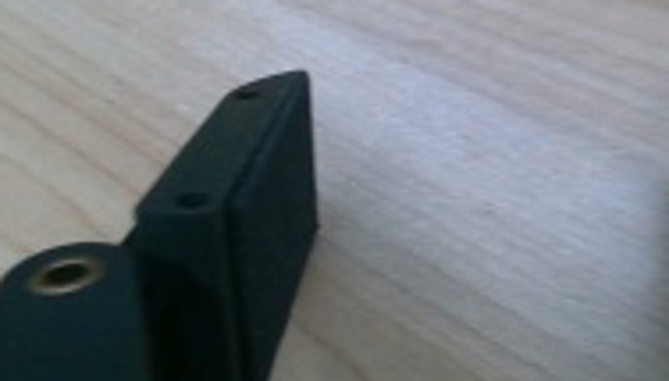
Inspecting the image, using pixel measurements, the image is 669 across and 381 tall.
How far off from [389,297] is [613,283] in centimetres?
3.0

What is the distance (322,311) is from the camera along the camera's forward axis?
0.350 ft

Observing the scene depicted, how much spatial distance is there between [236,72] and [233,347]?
59mm

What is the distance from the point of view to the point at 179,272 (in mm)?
70

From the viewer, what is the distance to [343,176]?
0.114 meters

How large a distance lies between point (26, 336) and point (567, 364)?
0.215ft

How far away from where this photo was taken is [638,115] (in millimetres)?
111

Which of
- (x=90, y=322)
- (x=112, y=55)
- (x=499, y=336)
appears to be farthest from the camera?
(x=112, y=55)

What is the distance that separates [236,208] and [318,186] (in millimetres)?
44

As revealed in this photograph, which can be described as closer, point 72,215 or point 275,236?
point 275,236

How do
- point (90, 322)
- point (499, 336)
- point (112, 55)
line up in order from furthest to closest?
point (112, 55) > point (499, 336) > point (90, 322)

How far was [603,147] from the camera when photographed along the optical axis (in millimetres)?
110

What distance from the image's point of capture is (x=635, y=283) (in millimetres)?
102

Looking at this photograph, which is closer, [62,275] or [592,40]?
[62,275]

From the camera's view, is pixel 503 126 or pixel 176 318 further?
pixel 503 126

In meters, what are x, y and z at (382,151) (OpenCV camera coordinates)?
(0.007, -0.006, 0.114)

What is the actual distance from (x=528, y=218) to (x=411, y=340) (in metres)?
0.023

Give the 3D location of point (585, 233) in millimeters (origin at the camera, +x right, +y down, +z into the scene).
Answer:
(35, 6, 106)

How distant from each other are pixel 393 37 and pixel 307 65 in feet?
0.046

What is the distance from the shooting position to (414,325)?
10.4 cm

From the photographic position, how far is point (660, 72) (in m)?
0.113

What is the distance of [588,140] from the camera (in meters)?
0.110

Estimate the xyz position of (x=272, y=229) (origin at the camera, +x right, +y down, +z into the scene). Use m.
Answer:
(-0.006, 0.004, 0.078)
